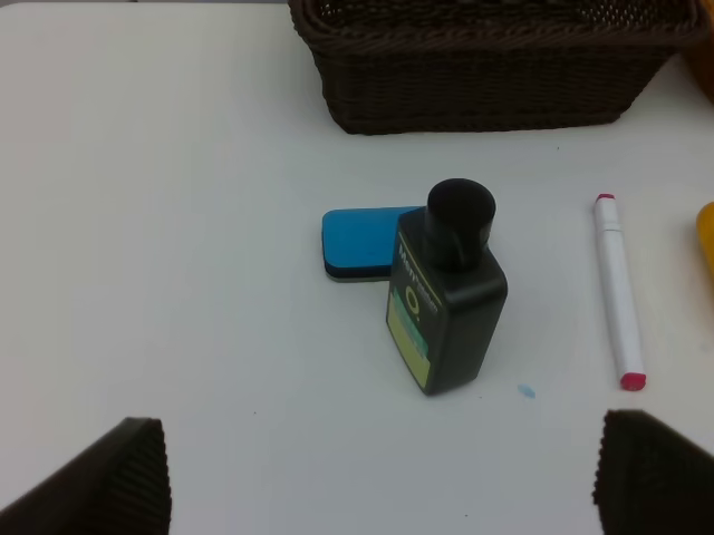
How far is the spot at 67,37 from where the picture was taken, in inches? 22.5 inches.
Is it the spot at 158,513 or the spot at 475,406 that's closer to the camera? The spot at 158,513.
How far away does the spot at 59,243 sit from the point where this was shot, in inches? 17.7 inches.
What's the depth of the spot at 452,424 in this frame, in inches? 15.5 inches.
Distance from camera to the spot at 505,219: does it exceed 30 inches? No.
What depth does the camera see the spot at 116,298 at, in inches? 16.8 inches.
How far is the spot at 505,219 away from the spot at 158,513, in inches? 15.8 inches.
